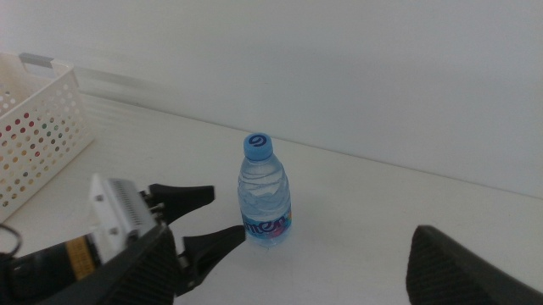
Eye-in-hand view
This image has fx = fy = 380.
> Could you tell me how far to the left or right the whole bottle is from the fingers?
0.6 inches to the left
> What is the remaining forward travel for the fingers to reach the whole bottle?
11.7 inches
